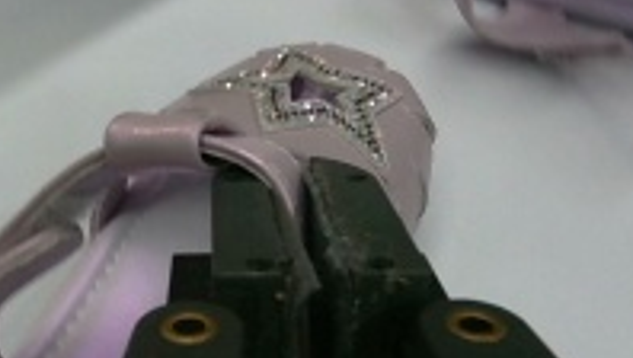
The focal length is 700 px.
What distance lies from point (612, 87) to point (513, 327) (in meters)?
0.22

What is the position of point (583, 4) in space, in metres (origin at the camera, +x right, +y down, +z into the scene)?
(0.098, -0.065, 0.269)

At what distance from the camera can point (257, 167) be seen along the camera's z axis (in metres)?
0.11

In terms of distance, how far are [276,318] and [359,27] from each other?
0.19 m

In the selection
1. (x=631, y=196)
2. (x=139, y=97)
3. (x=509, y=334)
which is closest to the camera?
(x=509, y=334)

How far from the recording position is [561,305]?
0.667ft

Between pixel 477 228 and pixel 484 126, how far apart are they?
0.04 m

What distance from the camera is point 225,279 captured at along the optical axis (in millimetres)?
76

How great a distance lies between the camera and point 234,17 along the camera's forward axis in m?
0.24

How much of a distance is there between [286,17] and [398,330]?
0.19 m

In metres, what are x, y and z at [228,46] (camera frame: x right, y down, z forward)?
(-0.030, -0.045, 0.232)

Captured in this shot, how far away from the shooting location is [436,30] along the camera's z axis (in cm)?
26.5

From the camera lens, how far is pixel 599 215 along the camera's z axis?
0.748 ft

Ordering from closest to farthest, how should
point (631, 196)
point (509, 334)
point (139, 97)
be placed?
point (509, 334) < point (139, 97) < point (631, 196)

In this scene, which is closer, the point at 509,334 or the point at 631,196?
the point at 509,334

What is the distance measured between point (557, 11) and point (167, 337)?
24.2 cm

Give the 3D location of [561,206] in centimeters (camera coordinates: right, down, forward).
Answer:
(7.5, 0.8, 22.6)

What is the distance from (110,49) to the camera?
8.59 inches

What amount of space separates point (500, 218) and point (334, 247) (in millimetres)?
144

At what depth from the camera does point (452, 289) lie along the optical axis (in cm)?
19.7

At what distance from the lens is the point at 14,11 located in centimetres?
21.8

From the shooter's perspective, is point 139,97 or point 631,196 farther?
point 631,196
